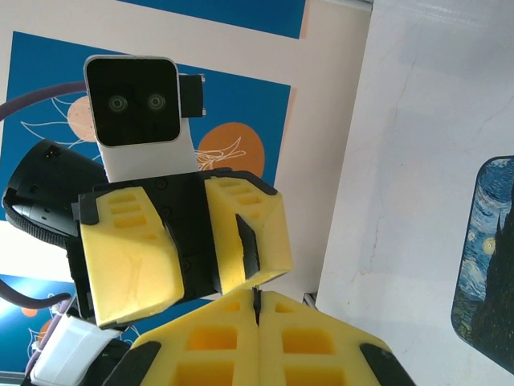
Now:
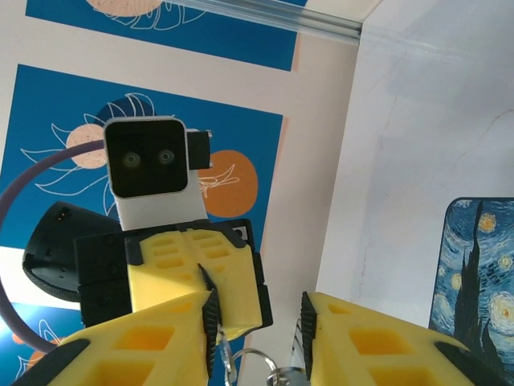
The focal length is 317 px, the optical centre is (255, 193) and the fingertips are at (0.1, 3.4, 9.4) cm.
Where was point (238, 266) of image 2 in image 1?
[274, 212]
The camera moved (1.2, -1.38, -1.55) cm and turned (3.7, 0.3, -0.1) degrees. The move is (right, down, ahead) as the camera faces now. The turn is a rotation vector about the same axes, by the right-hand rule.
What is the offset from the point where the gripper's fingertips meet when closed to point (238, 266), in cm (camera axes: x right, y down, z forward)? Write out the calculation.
Match in image 1: (274, 212)
Lens distortion: small
Corrected for the turn = (274, 212) rotated by (-3.7, -0.3, 0.1) degrees = (272, 233)
Parallax in x = 272 - 238 = 34 px
Pixels from centre = 272 - 255 = 17 px
Depth = (focal length * move right - pixels from centre * move ahead) / parallax = (317 * 1.2 - 17 * (-1.55)) / 34 = (380.4 - (-26.35)) / 34 = 406.75 / 34 = 12.0 cm
Right of the camera = (x - centre x) * depth / focal length = (238 - 255) * 12.0 / 317 = -0.6 cm
Down from the camera = (y - centre y) * depth / focal length = (266 - 193) * 12.0 / 317 = 2.8 cm
Offset = (right, down, depth) - fingertips = (-0.6, 2.8, 12.0) - (0.1, 3.4, 9.4) = (-0.7, -0.6, 2.6) cm
Between the fingers? no
